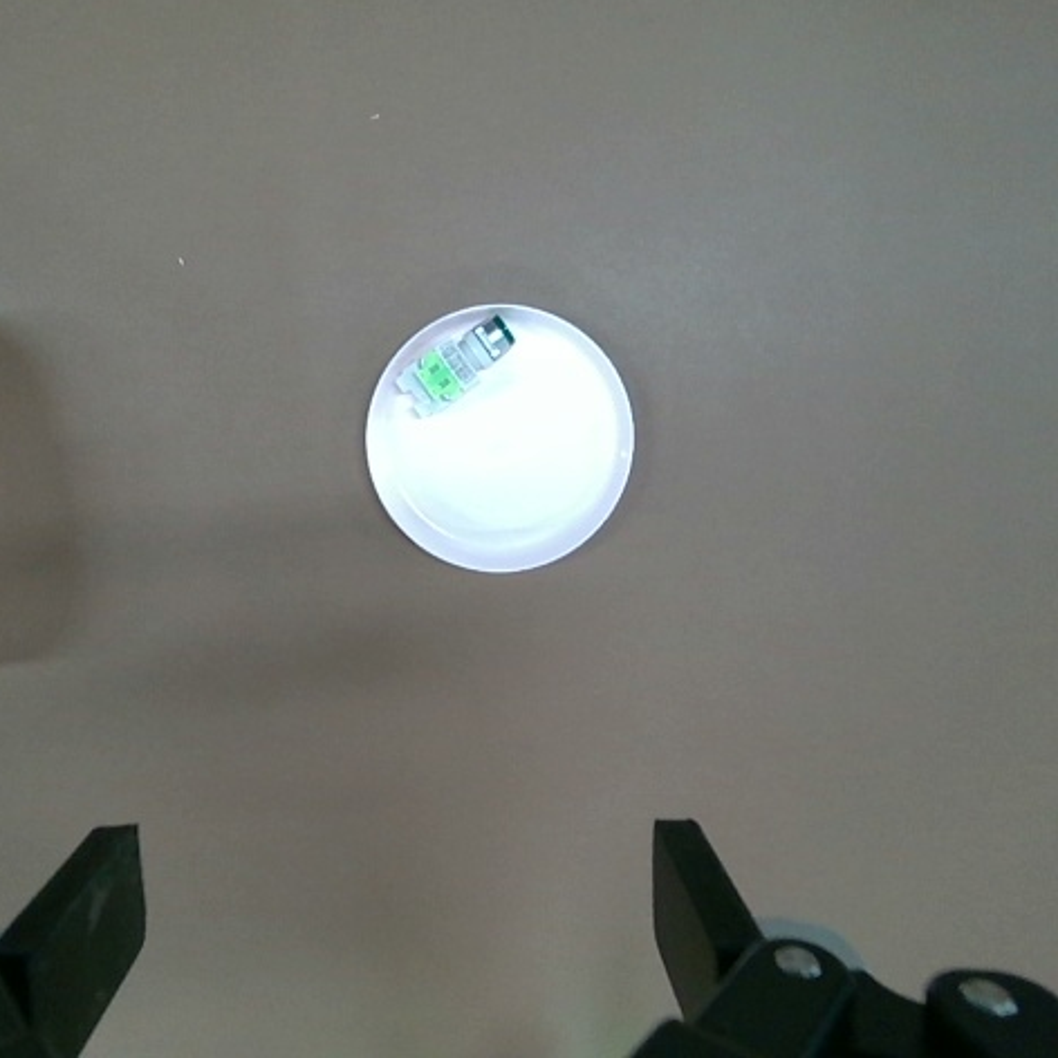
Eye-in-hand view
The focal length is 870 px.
Input: Camera-to-small green-and-silver component range, in metres? Format: JSON
Output: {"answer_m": 0.581}
Input: Tell me if the pale pink plate would slide into a 0.4 m opening without touching the sides. Format: JSON
Output: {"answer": true}
